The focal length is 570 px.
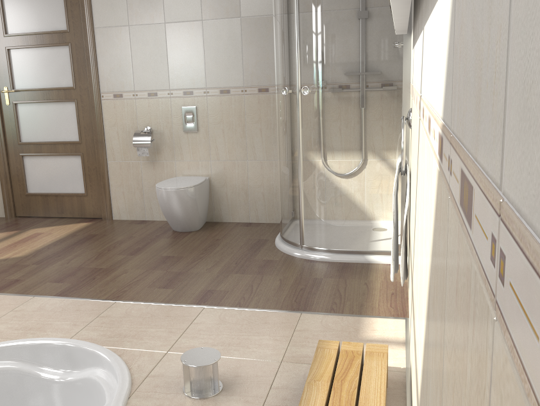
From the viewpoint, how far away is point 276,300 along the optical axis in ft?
9.67

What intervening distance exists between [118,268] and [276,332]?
1.39m

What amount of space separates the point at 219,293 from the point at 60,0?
2936mm

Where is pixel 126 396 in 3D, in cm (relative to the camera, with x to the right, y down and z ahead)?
(-53, 71, 207)

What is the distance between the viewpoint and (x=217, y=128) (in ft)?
14.6

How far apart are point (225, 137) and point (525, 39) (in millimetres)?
4267

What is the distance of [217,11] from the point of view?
4.25 metres

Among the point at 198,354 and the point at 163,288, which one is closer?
the point at 198,354

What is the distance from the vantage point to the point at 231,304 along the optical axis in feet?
9.57

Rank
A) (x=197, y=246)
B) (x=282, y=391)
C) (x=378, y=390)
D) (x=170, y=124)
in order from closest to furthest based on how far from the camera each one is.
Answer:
(x=378, y=390), (x=282, y=391), (x=197, y=246), (x=170, y=124)

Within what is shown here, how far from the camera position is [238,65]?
430 cm

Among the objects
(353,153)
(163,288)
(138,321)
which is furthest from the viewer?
(353,153)

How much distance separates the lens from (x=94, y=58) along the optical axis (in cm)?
453

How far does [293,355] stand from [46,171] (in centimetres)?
339

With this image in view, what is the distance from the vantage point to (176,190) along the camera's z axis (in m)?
4.09

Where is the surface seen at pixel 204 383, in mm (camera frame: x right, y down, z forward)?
(-241, 662, 2077)

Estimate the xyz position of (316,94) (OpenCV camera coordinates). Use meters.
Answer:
(0.27, -0.64, 3.38)

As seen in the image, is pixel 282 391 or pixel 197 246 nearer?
pixel 282 391

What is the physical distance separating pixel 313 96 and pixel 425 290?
96.6 inches

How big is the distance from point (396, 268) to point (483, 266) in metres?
2.72

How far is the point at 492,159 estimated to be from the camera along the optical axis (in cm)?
31

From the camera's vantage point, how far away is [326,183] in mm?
3473
